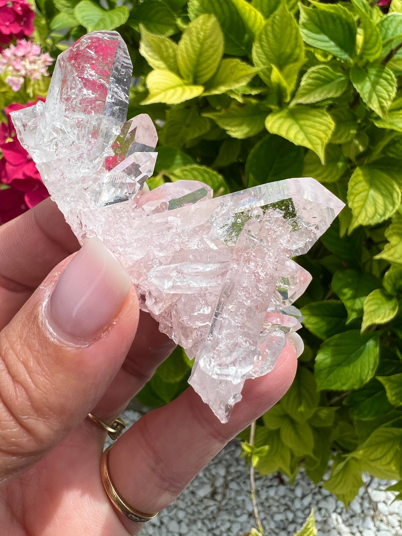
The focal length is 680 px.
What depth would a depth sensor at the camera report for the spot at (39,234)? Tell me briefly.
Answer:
Roughly 14.4cm.
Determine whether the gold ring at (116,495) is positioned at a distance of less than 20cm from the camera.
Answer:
yep
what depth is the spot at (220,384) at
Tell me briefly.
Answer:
Estimated at 10.1cm.
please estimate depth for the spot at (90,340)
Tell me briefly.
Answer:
10.4cm from the camera.
